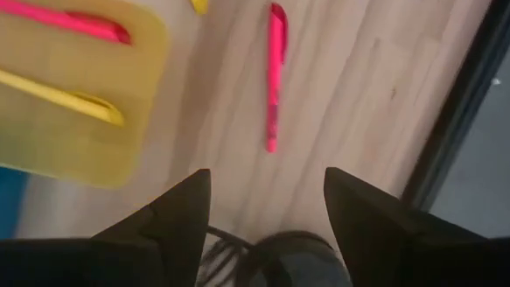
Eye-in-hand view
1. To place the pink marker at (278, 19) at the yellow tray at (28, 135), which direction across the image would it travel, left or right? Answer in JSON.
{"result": "left"}
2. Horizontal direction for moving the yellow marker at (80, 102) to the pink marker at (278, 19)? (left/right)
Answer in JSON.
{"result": "right"}
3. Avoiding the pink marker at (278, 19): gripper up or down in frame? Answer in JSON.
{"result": "down"}
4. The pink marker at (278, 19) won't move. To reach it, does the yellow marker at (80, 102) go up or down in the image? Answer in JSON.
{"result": "up"}
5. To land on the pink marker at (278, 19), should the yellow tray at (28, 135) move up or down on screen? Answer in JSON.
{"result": "up"}
